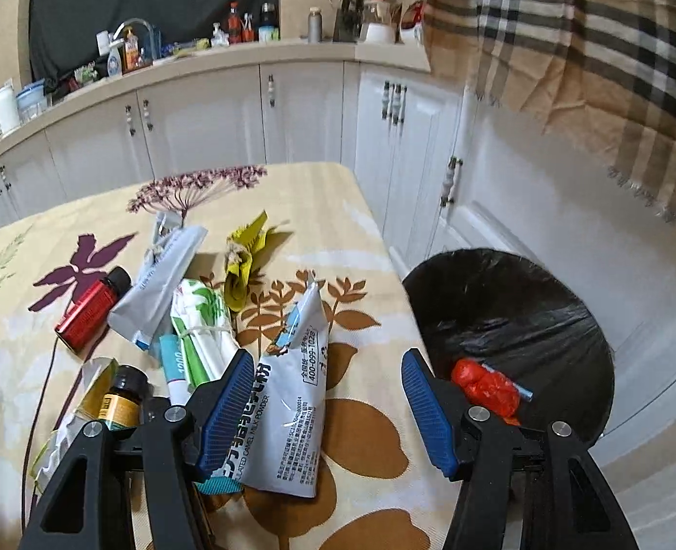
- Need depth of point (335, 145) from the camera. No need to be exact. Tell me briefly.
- Looking through the camera, point (335, 145) is about 1.08 m away.
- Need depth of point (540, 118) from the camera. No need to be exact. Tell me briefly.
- Looking through the camera, point (540, 118) is about 0.27 m away.
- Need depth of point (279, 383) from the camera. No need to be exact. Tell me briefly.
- Looking through the camera, point (279, 383) is about 0.12 m away.
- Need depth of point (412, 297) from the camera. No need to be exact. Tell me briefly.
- Looking through the camera, point (412, 297) is about 0.32 m away.
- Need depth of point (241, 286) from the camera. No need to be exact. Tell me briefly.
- Looking through the camera, point (241, 286) is about 0.18 m away.
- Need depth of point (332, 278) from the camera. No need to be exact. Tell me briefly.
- Looking through the camera, point (332, 278) is about 0.20 m away.
